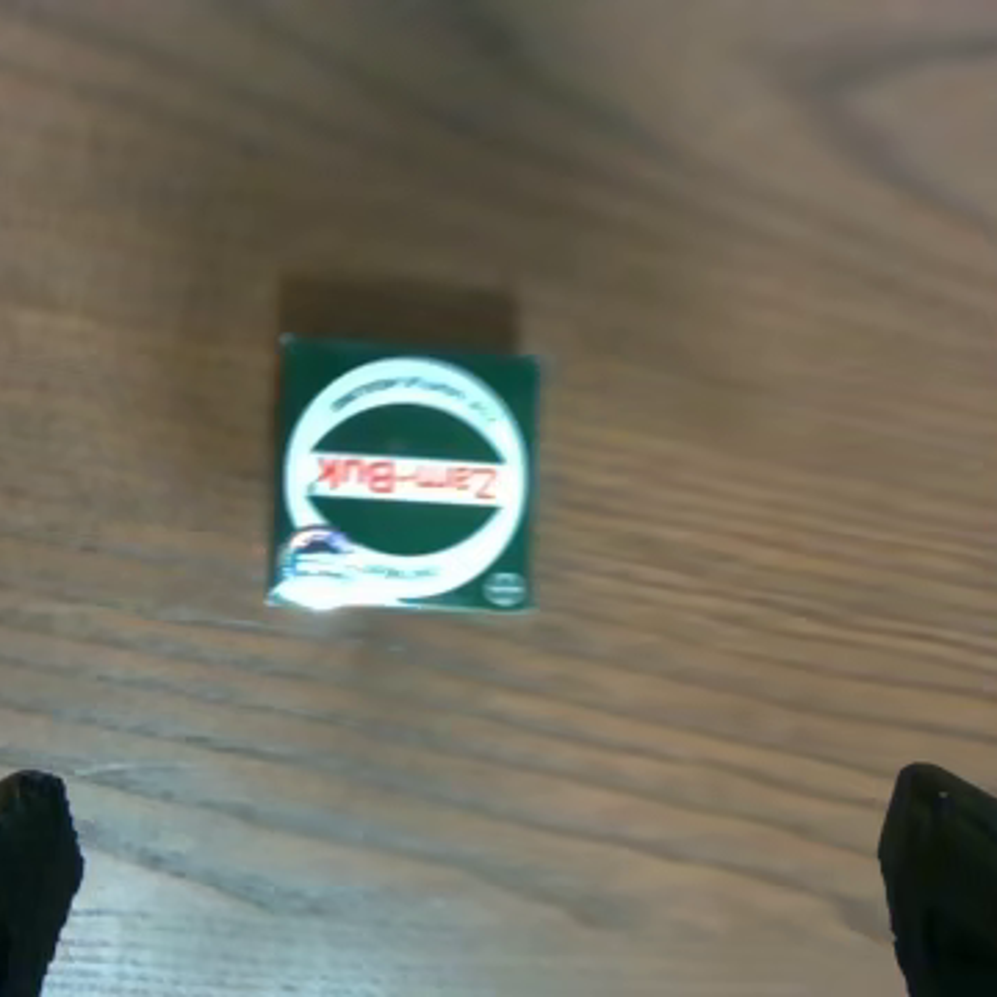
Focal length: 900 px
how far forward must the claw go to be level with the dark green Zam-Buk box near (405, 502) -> Approx. 117 mm.
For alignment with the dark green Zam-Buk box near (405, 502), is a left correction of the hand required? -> Yep
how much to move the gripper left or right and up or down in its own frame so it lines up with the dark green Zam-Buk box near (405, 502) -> 12 mm to the left and 20 mm down.
